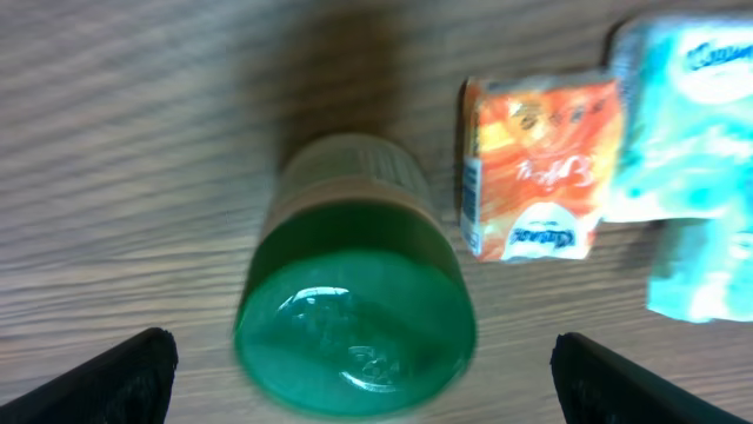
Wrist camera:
the packet @ <542, 119> relative offset (hand frame) ... right: 6.0 centimeters, up: 4.4 centimeters, forward: 6.5 centimeters
